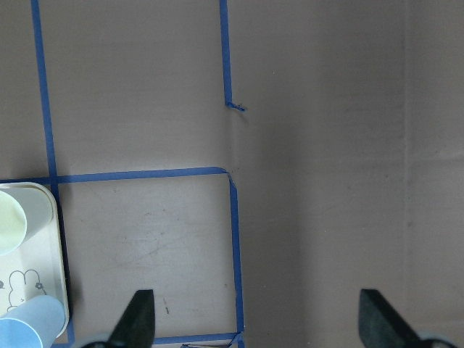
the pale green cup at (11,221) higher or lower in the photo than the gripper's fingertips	higher
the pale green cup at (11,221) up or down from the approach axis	down
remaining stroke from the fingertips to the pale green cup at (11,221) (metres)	0.289
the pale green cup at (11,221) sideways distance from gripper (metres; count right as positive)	-0.317
